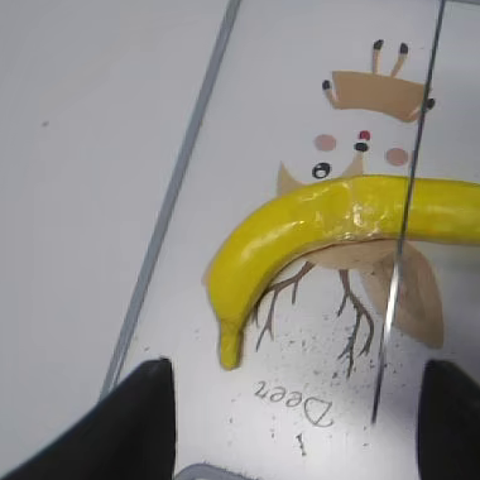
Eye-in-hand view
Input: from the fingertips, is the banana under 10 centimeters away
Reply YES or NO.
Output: NO.
